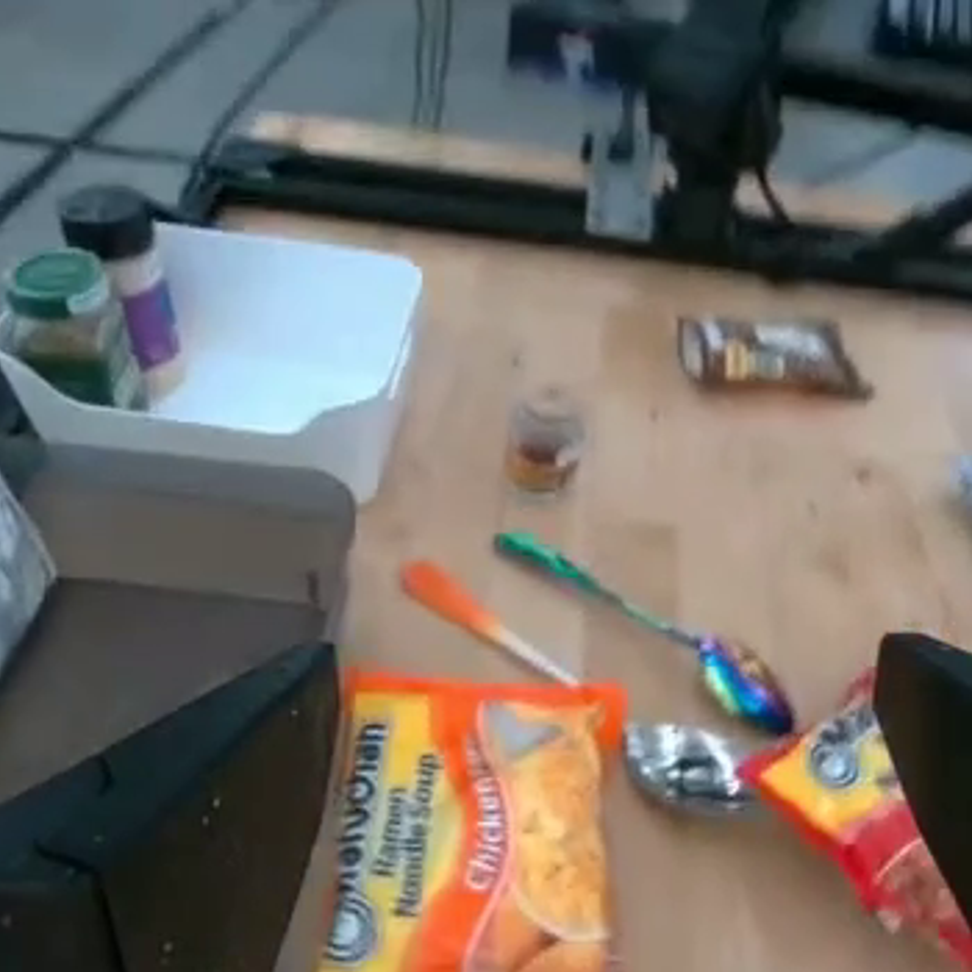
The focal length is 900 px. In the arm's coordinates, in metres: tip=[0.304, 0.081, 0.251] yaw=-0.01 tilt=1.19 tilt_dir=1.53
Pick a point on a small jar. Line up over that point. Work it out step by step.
Small jar: pixel (545, 454)
Spot straight below the gripper: below the image
Offset right in the image ≈ 0.020 m
Offset up in the image ≈ 0.303 m
Image right, in the arm's axes = (cos(yaw), sin(yaw)) = (cos(-0.01), sin(-0.01)) = (1.000, -0.010)
Image up, in the arm's axes = (-sin(yaw), cos(yaw)) = (0.010, 1.000)
Move = offset right × image right + offset up × image up = 0.020 × (1.000, -0.010) + 0.303 × (0.010, 1.000) = (0.023, 0.303) m
New position = tip + move = (0.304, 0.081) + (0.023, 0.303) = (0.327, 0.384) m
Length of the move = √(0.023² + 0.303²) = 0.304 m
Lined up before moving (within 0.02 m)? 0.304 ≥ 0.02, so no
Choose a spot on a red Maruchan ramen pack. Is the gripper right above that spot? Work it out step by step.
Red Maruchan ramen pack: pixel (823, 778)
Spot straight below the gripper: below the image
Offset right in the image ≈ 0.126 m
Offset up in the image ≈ 0.121 m
Image right, in the arm's axes = (cos(yaw), sin(yaw)) = (cos(-0.01), sin(-0.01)) = (1.000, -0.010)
Image up, in the arm's axes = (-sin(yaw), cos(yaw)) = (0.010, 1.000)
Move = offset right × image right + offset up × image up = 0.126 × (1.000, -0.010) + 0.121 × (0.010, 1.000) = (0.127, 0.120) m
New position = tip + move = (0.304, 0.081) + (0.127, 0.120) = (0.431, 0.201) m
Length of the move = √(0.127² + 0.120²) = 0.175 m
Lined up (within 0.02 m)? 0.175 ≥ 0.02, so no
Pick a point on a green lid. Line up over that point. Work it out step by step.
Green lid: pixel (56, 287)
Spot straight below the gripper: below the image
Offset right in the image ≈ -0.213 m
Offset up in the image ≈ 0.303 m
Image right, in the arm's axes = (cos(yaw), sin(yaw)) = (cos(-0.01), sin(-0.01)) = (1.000, -0.010)
Image up, in the arm's axes = (-sin(yaw), cos(yaw)) = (0.010, 1.000)
Move = offset right × image right + offset up × image up = -0.213 × (1.000, -0.010) + 0.303 × (0.010, 1.000) = (-0.210, 0.305) m
New position = tip + move = (0.304, 0.081) + (-0.210, 0.305) = (0.094, 0.386) m
Length of the move = √((-0.210)² + 0.305²) = 0.370 m
Lined up before moving (within 0.02 m)? 0.370 ≥ 0.02, so no
